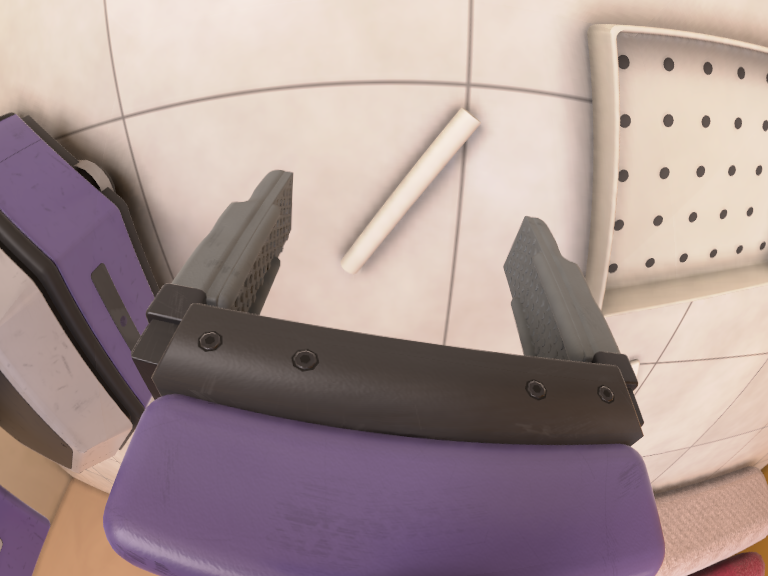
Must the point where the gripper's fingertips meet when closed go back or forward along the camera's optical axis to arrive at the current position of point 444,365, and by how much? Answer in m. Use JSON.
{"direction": "back", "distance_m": 0.084}

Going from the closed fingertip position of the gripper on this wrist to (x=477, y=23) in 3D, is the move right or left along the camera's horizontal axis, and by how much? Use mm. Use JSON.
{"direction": "right", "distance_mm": 68}

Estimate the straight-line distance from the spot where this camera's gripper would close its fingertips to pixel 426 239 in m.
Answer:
0.235

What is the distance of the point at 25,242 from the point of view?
21.3 cm

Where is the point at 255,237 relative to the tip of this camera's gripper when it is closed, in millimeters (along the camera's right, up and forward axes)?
(-47, -13, -48)

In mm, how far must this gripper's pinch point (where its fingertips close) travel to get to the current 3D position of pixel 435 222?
226

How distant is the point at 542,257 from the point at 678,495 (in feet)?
4.306

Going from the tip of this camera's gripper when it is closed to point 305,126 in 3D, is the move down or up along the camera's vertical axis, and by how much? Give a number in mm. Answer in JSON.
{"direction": "up", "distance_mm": 121}

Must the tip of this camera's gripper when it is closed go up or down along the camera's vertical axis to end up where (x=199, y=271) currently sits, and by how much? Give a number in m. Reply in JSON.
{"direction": "down", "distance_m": 0.024}

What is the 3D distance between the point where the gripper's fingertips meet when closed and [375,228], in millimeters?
208

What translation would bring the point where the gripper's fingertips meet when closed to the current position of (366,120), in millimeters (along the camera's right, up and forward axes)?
(-25, 122, 159)

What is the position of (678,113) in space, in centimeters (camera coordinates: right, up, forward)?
(29.1, 17.3, 25.7)

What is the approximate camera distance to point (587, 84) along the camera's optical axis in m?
0.265

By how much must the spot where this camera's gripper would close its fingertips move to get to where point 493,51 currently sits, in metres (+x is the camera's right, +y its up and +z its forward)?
(0.083, 0.172, 0.110)

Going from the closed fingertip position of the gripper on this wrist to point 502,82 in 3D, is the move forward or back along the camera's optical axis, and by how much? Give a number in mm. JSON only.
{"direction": "forward", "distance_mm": 126}

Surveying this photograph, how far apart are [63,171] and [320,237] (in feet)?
0.985

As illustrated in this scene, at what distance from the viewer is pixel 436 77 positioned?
0.281 m

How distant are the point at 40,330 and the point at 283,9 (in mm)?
351

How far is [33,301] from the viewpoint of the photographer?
21.5 centimetres

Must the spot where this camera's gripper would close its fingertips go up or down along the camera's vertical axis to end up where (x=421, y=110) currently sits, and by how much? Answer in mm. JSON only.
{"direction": "up", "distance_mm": 128}
